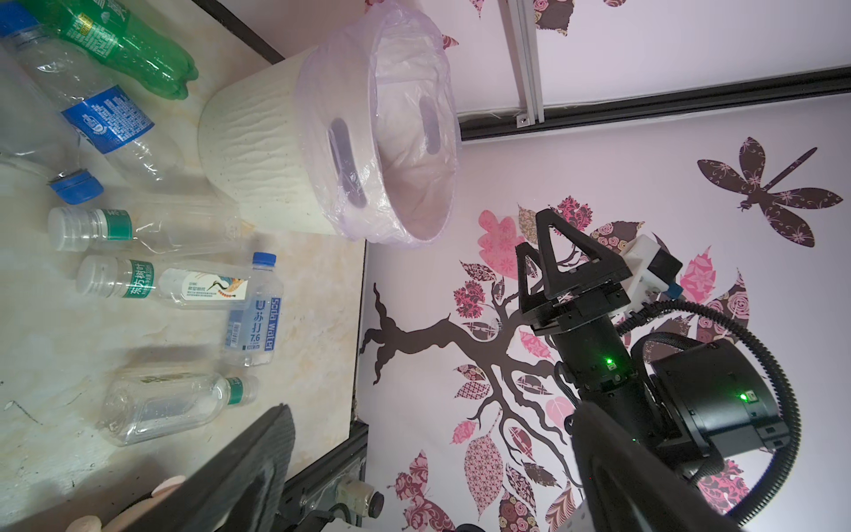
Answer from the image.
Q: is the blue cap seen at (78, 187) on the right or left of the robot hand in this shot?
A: left
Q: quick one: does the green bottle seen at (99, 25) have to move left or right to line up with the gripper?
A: right
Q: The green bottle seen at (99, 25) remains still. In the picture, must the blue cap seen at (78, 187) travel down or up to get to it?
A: up
